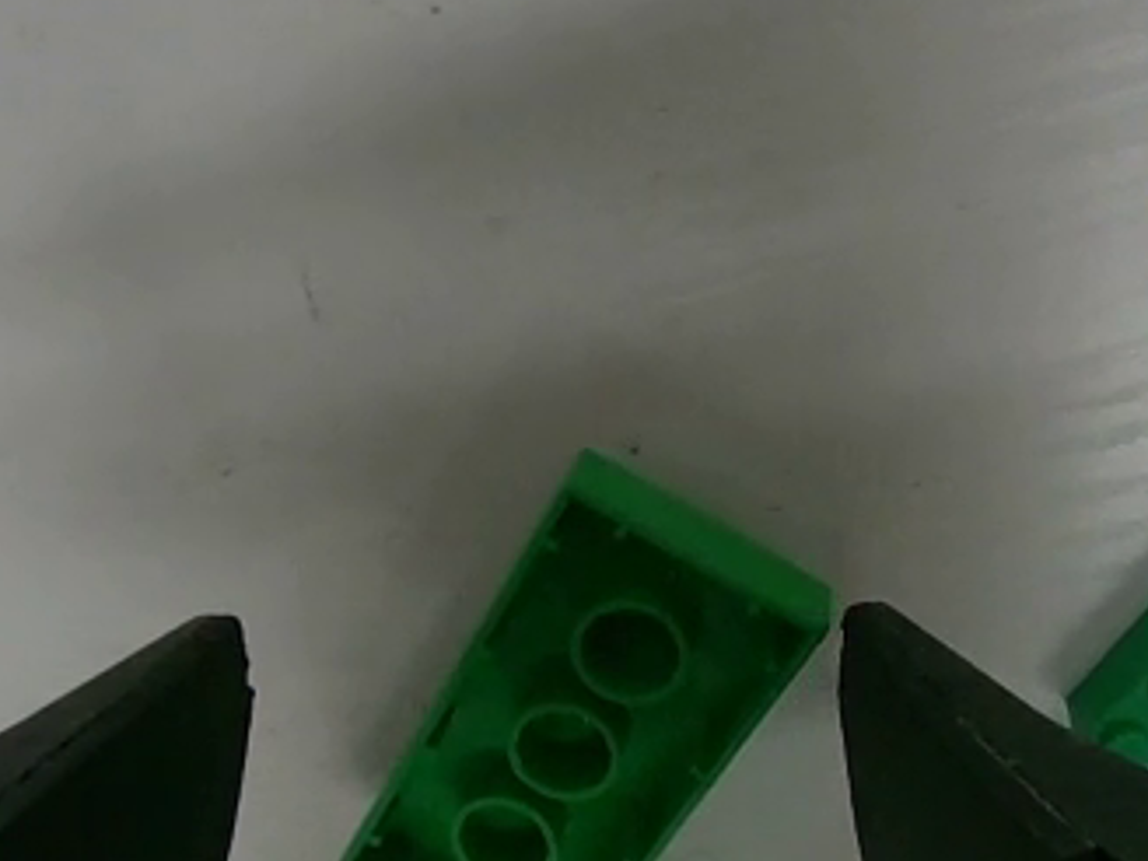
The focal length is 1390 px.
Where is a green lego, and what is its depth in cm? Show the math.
Position in the image: (642, 638)
Edges: (464, 657), (699, 797)
Size in pixels = √((699 − 464)² + (797 − 657)²) = 274 px
Real size ≈ 3.1 cm
Depth = focal length × real size ÷ size in pixels = 1390 × 3.1 ÷ 274 = 15.7 cm
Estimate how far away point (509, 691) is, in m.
0.158
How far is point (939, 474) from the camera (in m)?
0.147
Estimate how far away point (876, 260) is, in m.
0.140
